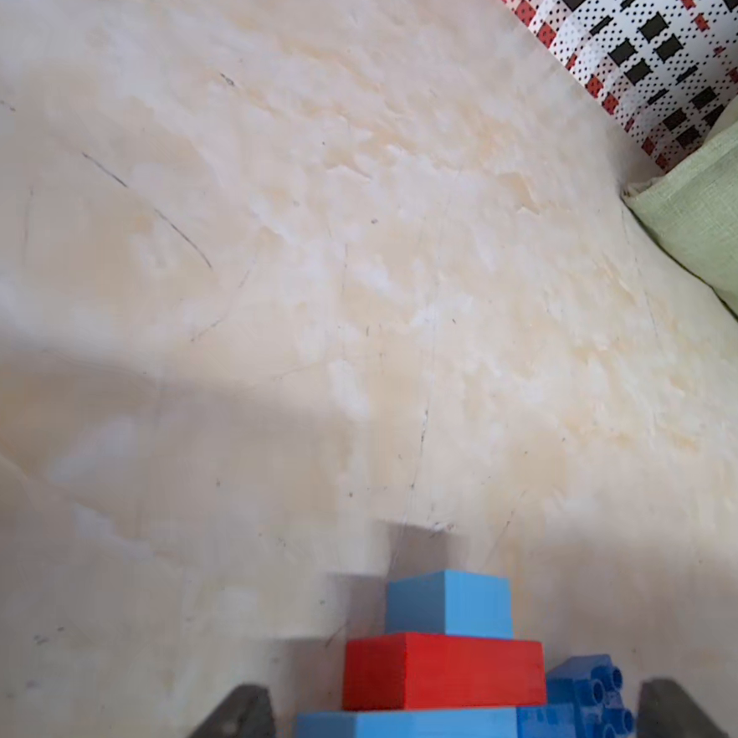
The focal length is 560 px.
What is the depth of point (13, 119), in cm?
16.4
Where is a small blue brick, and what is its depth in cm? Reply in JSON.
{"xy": [547, 726], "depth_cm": 19.4}
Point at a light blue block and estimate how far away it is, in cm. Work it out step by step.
Position in the image: (447, 601)
Edge pixels: (386, 599), (511, 606)
Apparent span = sqrt((511 - 386)^2 + (606 - 599)^2) = 125 px
Real span: about 4.4 cm
Distance from the camera = focal length * real span / apparent span = 560 * 4.4 / 125 = 19.7 cm
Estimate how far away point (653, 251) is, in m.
0.518
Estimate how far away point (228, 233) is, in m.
0.203
